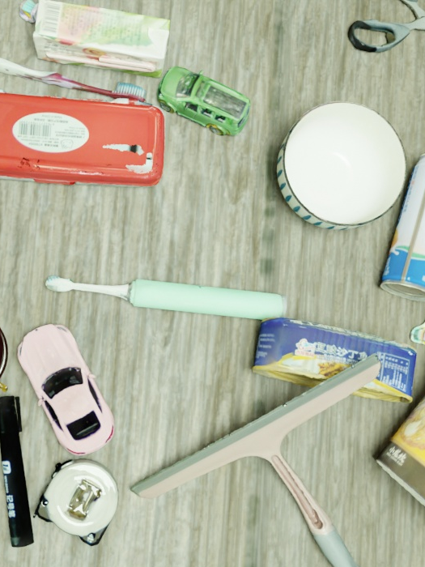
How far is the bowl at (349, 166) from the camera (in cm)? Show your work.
Edges: (276, 166), (406, 166)
Actual span across the view: about 12.1 cm
Span in the image = 406 - 276 = 130 px
Focal length: about 740 px
Distance from the camera = focal length * actual span / span in the image = 740 * 12.1 / 130 = 68.9 cm
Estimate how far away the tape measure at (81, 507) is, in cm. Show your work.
Edges: (98, 463), (62, 530)
Actual span across the view: about 6.7 cm
Span in the image = sqrt((98 - 62)^2 + (530 - 463)^2) = 76 px
Distance from the camera = focal length * actual span / span in the image = 740 * 6.7 / 76 = 65.2 cm
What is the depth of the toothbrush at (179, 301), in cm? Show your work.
Edges: (45, 283), (286, 309)
Actual span across the view: about 22.4 cm
Span in the image = sqrt((286 - 45)^2 + (309 - 283)^2) = 242 px
Distance from the camera = focal length * actual span / span in the image = 740 * 22.4 / 242 = 68.5 cm
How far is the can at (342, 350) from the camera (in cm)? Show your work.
Edges: (256, 344), (414, 374)
Actual span across the view: about 14.5 cm
Span in the image = sqrt((414 - 256)^2 + (374 - 344)^2) = 161 px
Distance from the camera = focal length * actual span / span in the image = 740 * 14.5 / 161 = 66.6 cm
